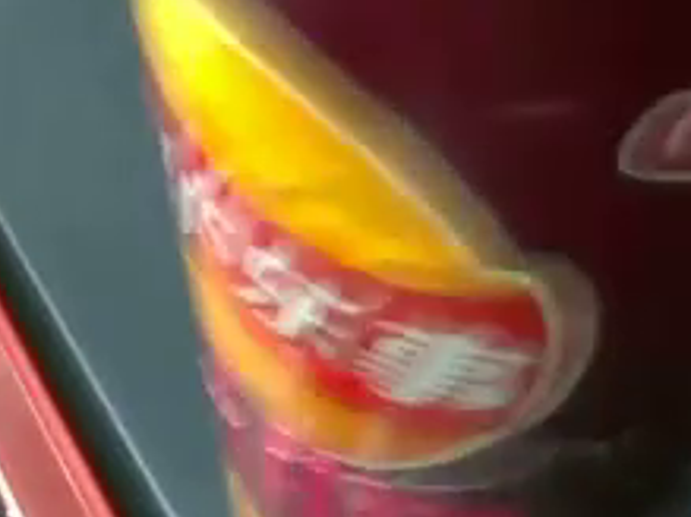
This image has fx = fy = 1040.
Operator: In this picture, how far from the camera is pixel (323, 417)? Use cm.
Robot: It's roughly 9.1 centimeters from the lens.
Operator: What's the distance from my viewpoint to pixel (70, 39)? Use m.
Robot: The depth is 0.327 meters.
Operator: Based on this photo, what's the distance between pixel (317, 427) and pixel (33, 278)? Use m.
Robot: Best guess: 0.196 meters.
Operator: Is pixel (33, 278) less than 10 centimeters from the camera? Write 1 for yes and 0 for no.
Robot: 0
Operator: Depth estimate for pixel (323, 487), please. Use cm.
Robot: Estimated at 10.3 centimeters.
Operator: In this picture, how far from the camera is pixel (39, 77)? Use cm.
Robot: About 31.6 centimeters from the camera.
